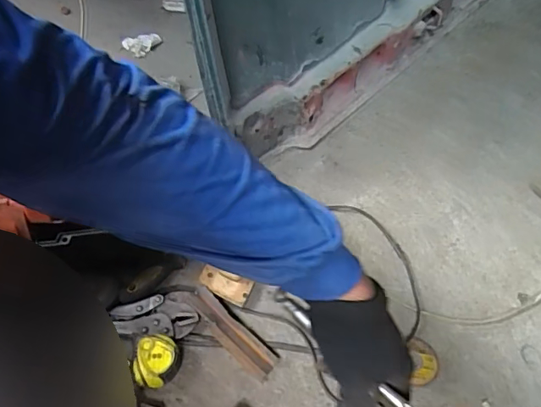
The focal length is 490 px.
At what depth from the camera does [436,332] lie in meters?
0.75

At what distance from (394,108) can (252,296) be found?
1.720 ft

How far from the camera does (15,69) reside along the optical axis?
275 millimetres

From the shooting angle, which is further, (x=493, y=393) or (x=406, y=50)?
(x=406, y=50)

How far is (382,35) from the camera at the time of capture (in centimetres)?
100.4

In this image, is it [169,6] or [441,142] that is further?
[169,6]

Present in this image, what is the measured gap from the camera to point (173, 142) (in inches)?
13.59

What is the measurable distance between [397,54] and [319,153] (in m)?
0.32

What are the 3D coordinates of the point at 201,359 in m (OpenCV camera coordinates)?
(-0.100, 0.222, 0.707)

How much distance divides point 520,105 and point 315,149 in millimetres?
489

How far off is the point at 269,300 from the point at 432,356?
250mm

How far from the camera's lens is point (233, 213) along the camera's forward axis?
1.229 ft

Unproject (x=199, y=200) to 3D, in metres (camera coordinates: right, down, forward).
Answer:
(-0.053, -0.002, 0.366)

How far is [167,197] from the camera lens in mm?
362

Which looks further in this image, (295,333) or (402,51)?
(402,51)

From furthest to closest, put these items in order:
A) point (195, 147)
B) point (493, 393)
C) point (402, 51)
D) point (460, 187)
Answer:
point (402, 51) → point (460, 187) → point (493, 393) → point (195, 147)

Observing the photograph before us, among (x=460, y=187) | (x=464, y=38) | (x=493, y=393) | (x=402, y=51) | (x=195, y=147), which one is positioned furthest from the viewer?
(x=464, y=38)

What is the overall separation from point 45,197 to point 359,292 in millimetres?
259

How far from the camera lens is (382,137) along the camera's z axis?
994mm

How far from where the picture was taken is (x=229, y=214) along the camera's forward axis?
37.4 centimetres

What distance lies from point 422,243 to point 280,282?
1.662ft

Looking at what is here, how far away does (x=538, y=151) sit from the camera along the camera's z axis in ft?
3.24

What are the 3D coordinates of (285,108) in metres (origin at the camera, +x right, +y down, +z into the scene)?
(0.027, -0.168, 0.861)
